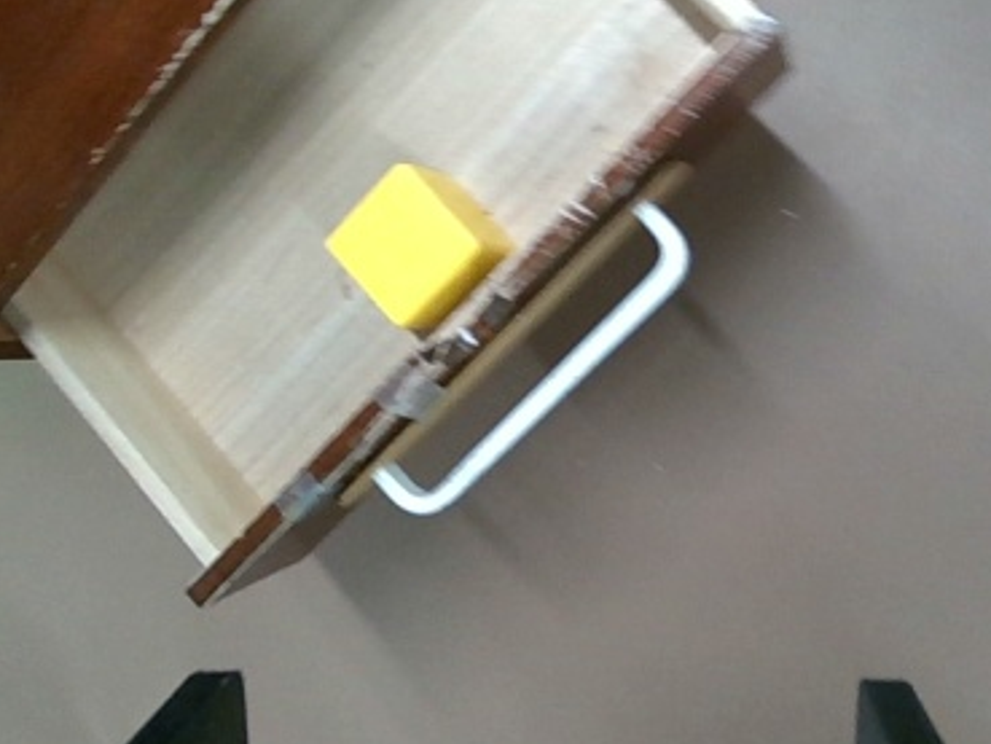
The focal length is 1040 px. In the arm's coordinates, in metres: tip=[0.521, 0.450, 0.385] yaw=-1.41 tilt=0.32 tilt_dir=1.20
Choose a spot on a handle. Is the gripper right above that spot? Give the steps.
Handle: at (656, 288)
Going straight down, the gripper lands at: (809, 469)
Gap right in the image ≈ -0.044 m
Gap up in the image ≈ 0.085 m
Image right, in the arm's axes = (cos(yaw), sin(yaw)) = (cos(-1.41), sin(-1.41)) = (0.160, -0.987)
Image up, in the arm's axes = (-sin(yaw), cos(yaw)) = (0.987, 0.160)
Move = gap right × image right + gap up × image up = -0.044 × (0.160, -0.987) + 0.085 × (0.987, 0.160) = (0.077, 0.057) m
Target = tip + move = (0.521, 0.450) + (0.077, 0.057) = (0.598, 0.507) m
Length of the move = √(0.077² + 0.057²) = 0.096 m
Lined up (within 0.02 m)? 0.096 ≥ 0.02, so no
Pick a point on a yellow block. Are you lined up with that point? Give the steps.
Yellow block: at (417, 243)
Going straight down, the gripper lands at: (809, 469)
Gap right in the image ≈ -0.137 m
Gap up in the image ≈ 0.105 m
Image right, in the arm's axes = (cos(yaw), sin(yaw)) = (cos(-1.41), sin(-1.41)) = (0.160, -0.987)
Image up, in the arm's axes = (-sin(yaw), cos(yaw)) = (0.987, 0.160)
Move = gap right × image right + gap up × image up = -0.137 × (0.160, -0.987) + 0.105 × (0.987, 0.160) = (0.082, 0.152) m
Target = tip + move = (0.521, 0.450) + (0.082, 0.152) = (0.603, 0.602) m
Length of the move = √(0.082² + 0.152²) = 0.173 m
Lined up (within 0.02 m)? 0.173 ≥ 0.02, so no
